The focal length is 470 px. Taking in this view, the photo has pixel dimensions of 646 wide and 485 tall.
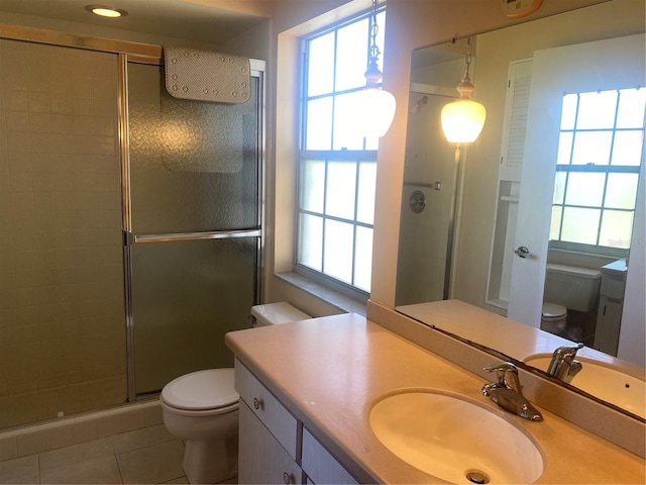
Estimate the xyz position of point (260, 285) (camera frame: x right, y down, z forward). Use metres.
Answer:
(-0.37, 0.26, 2.84)

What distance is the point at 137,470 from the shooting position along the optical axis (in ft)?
7.31

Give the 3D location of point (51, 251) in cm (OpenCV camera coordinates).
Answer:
(-152, 5, 265)

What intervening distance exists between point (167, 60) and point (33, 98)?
0.72 m

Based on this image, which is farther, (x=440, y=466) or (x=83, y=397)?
(x=83, y=397)

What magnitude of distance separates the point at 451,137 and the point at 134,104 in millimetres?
1648

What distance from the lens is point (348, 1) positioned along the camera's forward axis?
198 centimetres

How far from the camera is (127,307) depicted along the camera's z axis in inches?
100

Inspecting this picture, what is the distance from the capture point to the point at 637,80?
1029mm

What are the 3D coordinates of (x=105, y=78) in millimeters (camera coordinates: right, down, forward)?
(-1106, -834, 2393)

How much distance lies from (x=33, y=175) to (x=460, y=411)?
2421 mm

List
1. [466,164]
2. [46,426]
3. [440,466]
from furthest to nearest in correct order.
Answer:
[46,426], [466,164], [440,466]

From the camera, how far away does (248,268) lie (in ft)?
9.29

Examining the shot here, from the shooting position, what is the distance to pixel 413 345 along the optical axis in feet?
5.30

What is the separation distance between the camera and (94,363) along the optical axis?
2.77m

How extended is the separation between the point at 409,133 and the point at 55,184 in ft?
6.47

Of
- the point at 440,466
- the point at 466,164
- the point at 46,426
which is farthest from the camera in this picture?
the point at 46,426

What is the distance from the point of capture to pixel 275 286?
2766 mm

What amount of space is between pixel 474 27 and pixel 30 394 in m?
2.84

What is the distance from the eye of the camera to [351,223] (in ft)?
7.72

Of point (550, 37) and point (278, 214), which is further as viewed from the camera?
point (278, 214)

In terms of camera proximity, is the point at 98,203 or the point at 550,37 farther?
the point at 98,203

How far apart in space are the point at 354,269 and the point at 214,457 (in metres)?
1.09
